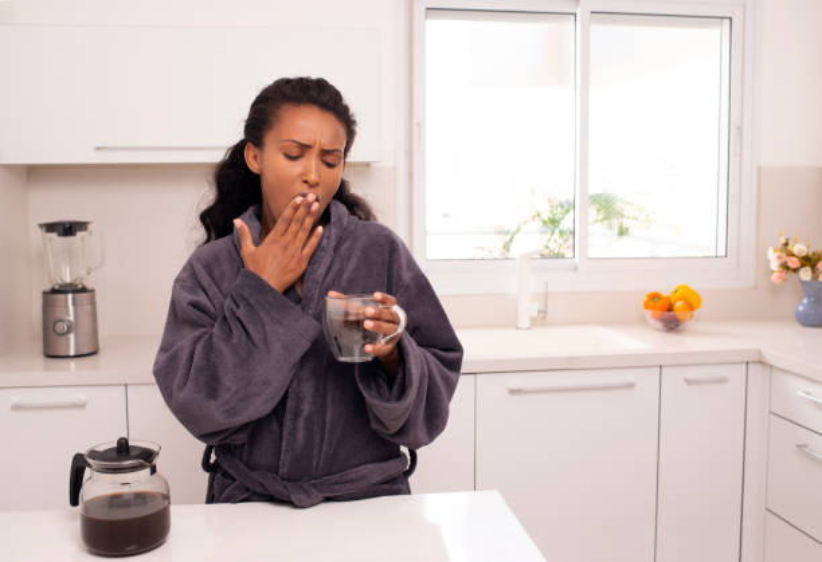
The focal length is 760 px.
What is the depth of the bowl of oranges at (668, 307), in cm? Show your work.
Endpoints: (642, 305), (702, 305)
Real span ≈ 21.0 cm
Span in the image = 702 - 642 = 60 px
Depth = focal length × real span / span in the image = 760 × 21.0 / 60 = 266.0 cm
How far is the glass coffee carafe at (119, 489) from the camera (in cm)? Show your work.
Endpoints: (120, 437), (119, 557)
Real span ≈ 16.3 cm
Span in the image = √((120 - 119)² + (557 - 437)²) = 120 px
Depth = focal length × real span / span in the image = 760 × 16.3 / 120 = 103.2 cm
